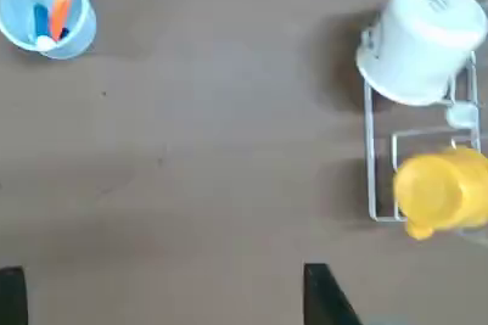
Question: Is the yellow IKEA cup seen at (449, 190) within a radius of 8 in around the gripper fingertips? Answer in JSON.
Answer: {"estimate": false}

